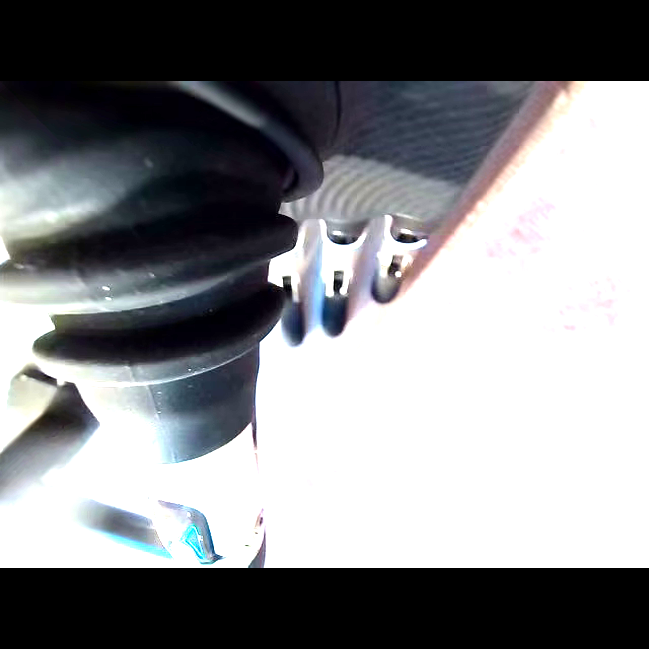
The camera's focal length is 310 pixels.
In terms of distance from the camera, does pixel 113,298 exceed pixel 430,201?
No

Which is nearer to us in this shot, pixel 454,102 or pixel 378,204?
Pixel 454,102

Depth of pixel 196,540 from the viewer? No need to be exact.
Approximately 91 millimeters

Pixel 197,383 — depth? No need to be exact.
Approximately 63 millimeters

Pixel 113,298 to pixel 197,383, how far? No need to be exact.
Approximately 23 millimeters

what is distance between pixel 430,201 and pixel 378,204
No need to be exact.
Approximately 14 millimeters

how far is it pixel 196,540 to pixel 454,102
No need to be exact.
Approximately 125 millimeters

